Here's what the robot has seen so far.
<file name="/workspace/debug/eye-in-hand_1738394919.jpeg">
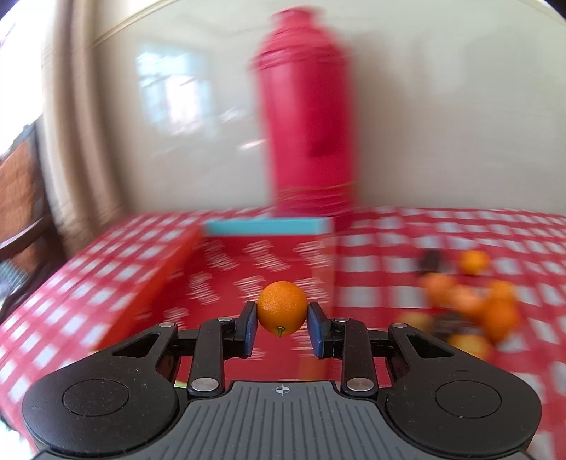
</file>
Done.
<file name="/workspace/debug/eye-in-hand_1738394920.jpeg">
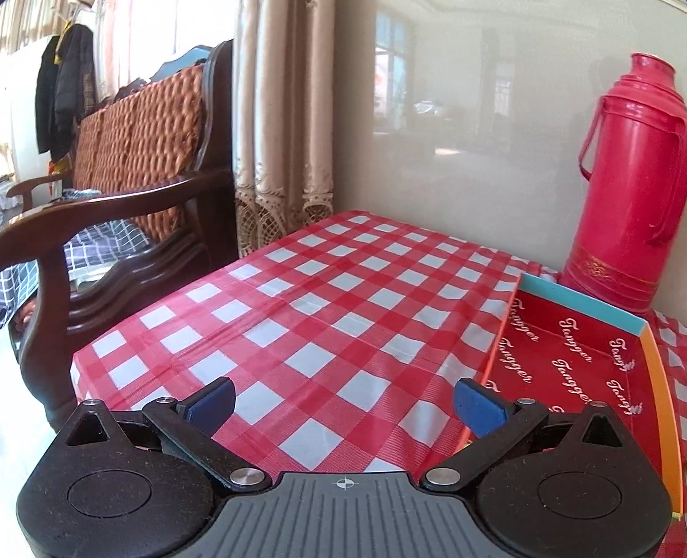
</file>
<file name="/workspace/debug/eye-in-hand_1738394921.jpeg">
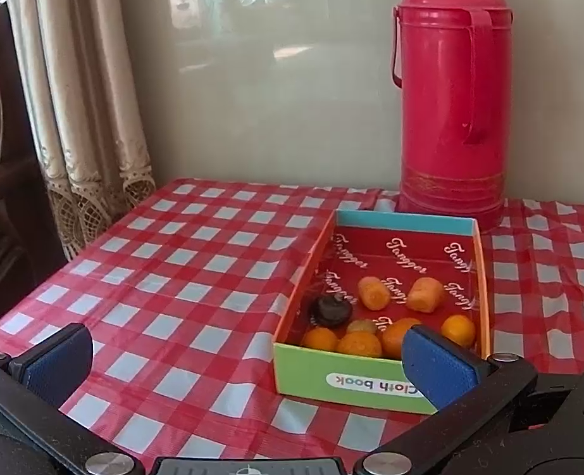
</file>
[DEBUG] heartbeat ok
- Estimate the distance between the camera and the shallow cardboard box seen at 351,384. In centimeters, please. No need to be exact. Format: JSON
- {"result_cm": 35}
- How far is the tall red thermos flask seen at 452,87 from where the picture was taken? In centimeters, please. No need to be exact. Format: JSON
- {"result_cm": 50}
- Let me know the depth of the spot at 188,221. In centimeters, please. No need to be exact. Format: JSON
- {"result_cm": 67}
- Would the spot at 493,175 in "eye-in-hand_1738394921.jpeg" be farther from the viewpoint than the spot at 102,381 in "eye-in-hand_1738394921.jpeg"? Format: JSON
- {"result": true}
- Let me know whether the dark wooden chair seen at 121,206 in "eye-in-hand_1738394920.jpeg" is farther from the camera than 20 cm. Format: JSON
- {"result": true}
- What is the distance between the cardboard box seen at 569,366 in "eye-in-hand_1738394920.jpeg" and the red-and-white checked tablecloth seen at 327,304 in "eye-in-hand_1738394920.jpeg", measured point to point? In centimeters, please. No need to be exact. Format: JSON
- {"result_cm": 26}
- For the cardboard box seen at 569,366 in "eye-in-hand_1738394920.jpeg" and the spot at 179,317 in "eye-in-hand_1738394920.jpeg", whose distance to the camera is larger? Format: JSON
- {"result": "spot at 179,317 in \"eye-in-hand_1738394920.jpeg\""}
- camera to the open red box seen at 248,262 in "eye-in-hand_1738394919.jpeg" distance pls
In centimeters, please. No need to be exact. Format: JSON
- {"result_cm": 36}
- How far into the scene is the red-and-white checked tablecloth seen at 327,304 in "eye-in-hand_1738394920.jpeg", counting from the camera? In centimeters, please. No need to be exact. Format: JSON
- {"result_cm": 35}
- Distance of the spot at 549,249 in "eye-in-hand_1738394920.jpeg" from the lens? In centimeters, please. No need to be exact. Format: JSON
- {"result_cm": 48}
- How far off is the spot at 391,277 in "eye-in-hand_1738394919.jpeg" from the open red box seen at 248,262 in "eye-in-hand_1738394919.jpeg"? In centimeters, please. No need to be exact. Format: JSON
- {"result_cm": 19}
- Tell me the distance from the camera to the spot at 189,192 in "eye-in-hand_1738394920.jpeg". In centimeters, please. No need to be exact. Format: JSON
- {"result_cm": 62}
